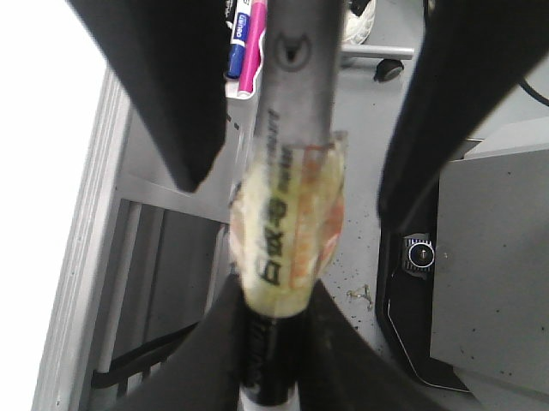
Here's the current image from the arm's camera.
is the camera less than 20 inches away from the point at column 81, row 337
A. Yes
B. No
A.
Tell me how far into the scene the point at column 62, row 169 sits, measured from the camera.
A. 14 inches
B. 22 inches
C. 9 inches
C.
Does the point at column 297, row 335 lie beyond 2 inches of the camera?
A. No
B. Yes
B.
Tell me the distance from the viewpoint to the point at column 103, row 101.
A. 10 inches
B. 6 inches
A.
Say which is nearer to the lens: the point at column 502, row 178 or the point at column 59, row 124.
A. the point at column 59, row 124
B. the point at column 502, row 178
A.
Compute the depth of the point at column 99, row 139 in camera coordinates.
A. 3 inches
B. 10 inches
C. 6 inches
B.
